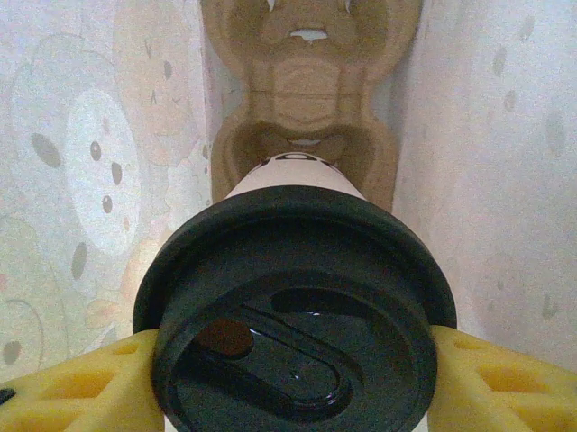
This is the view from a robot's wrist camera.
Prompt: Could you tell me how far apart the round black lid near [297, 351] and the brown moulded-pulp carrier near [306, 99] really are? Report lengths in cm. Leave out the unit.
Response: 14.4

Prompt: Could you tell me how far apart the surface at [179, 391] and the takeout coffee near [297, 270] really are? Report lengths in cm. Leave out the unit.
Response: 4.1

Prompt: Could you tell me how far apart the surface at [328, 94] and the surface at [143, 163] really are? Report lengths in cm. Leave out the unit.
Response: 10.5

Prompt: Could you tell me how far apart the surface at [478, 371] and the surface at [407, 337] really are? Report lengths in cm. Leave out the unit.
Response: 1.4

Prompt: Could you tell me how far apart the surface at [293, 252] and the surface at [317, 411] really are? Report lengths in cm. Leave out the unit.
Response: 4.5

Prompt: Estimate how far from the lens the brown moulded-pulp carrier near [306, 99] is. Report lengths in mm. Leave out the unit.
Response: 189

